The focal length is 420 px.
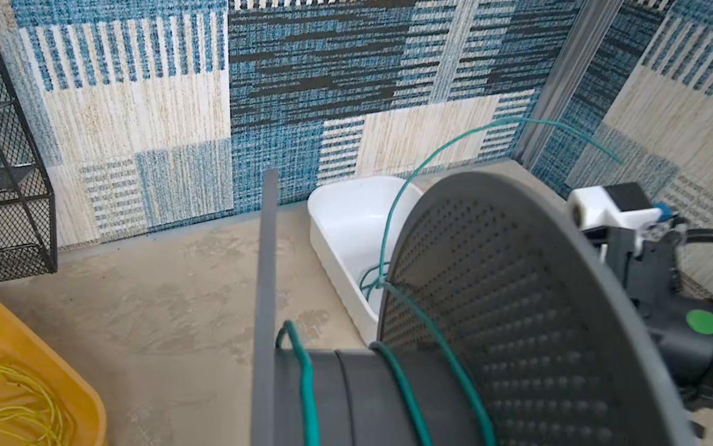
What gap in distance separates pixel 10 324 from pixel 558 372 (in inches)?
17.59

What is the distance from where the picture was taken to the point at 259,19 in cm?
50.1

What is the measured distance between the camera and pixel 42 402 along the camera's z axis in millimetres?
341

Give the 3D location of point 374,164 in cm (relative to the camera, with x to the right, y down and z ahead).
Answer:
(2.0, -8.7, 73.0)

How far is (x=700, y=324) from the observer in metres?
0.287

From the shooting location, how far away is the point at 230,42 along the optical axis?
0.497 meters

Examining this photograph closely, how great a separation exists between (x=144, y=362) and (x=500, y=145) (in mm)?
712

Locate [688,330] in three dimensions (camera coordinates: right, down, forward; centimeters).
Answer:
(18.7, 6.1, 28.5)

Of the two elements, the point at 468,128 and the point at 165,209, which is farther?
the point at 468,128

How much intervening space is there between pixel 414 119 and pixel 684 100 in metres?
0.346

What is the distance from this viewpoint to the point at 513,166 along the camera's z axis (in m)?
0.828

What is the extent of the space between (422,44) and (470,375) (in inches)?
23.04

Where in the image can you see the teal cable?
(422, 433)

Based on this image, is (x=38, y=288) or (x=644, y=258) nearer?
(x=644, y=258)

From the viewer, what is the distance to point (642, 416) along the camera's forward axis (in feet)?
0.257

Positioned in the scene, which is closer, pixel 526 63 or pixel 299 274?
pixel 299 274

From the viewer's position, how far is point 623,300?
0.087 m

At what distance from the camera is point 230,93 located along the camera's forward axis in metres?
0.531
